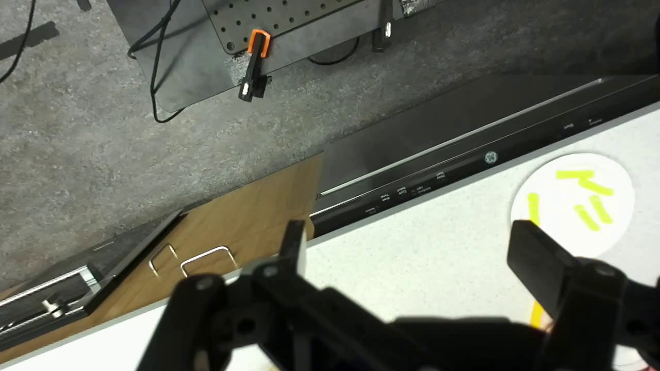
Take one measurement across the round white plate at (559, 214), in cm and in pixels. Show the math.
Actual span ≈ 16.6 cm
Opposite edges: (530, 174), (629, 226)
Span in pixels = √((629 - 530)² + (226 - 174)²) = 112 px
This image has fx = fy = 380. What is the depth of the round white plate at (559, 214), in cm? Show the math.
Depth = focal length · actual span / span in pixels = 380 · 16.6 / 112 = 56.3 cm
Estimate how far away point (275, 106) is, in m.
1.302
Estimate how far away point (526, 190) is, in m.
0.538
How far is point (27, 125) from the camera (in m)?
1.347
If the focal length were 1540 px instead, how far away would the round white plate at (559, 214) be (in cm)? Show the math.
Depth = focal length · actual span / span in pixels = 1540 · 16.6 / 112 = 228.3 cm
